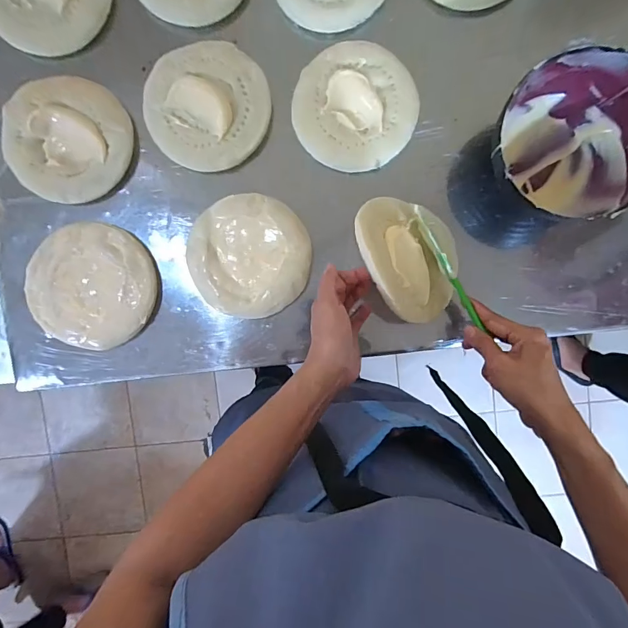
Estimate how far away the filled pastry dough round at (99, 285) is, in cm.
47.2
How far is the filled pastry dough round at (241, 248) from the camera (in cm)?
47.3
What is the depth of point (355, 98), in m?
0.449
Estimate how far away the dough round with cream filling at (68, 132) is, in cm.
45.7
